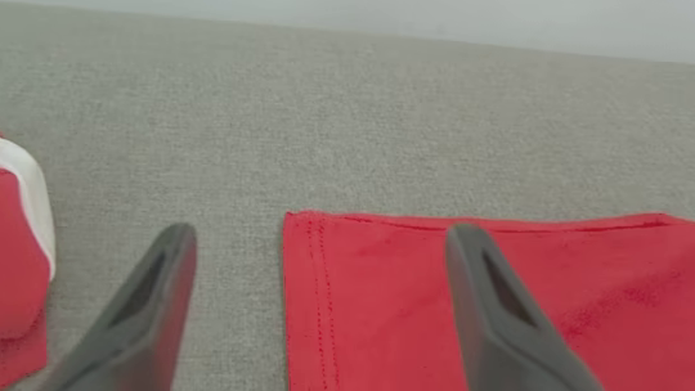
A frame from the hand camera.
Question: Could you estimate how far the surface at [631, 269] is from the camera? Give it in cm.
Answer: About 27 cm.

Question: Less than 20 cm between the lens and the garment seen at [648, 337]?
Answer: no

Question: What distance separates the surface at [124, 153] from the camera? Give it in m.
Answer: It's 0.28 m away.

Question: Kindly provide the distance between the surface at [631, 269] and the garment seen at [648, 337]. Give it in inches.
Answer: 1 in

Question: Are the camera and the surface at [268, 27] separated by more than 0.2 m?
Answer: yes

